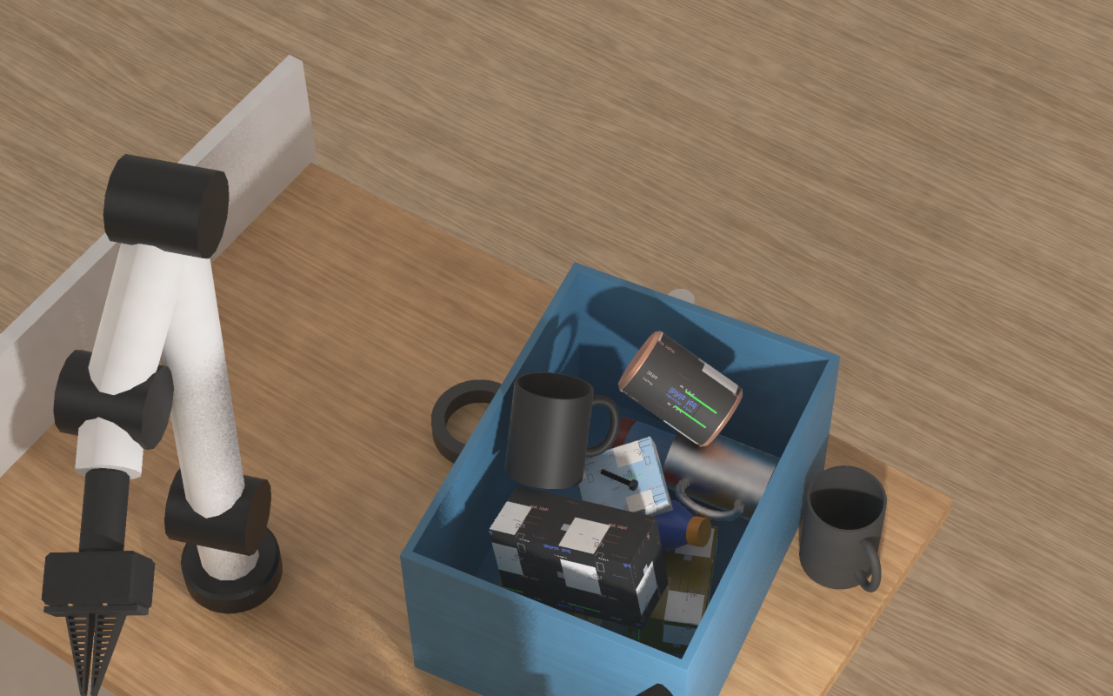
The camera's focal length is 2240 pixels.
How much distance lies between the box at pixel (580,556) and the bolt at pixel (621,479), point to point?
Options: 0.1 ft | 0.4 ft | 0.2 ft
0.4 ft
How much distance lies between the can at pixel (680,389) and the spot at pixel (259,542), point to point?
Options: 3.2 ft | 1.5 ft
1.5 ft
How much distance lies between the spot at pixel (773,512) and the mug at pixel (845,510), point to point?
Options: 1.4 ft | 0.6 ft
0.6 ft
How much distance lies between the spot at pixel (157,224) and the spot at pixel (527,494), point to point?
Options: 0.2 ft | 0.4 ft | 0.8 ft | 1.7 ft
1.7 ft
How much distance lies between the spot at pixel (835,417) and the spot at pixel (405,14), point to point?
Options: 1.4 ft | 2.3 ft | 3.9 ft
3.9 ft
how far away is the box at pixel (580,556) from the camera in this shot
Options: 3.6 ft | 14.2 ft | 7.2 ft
7.2 ft
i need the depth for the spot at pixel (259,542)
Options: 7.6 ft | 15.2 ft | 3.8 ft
7.6 ft
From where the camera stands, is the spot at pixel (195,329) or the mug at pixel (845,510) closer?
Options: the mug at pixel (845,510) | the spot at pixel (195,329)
the spot at pixel (195,329)
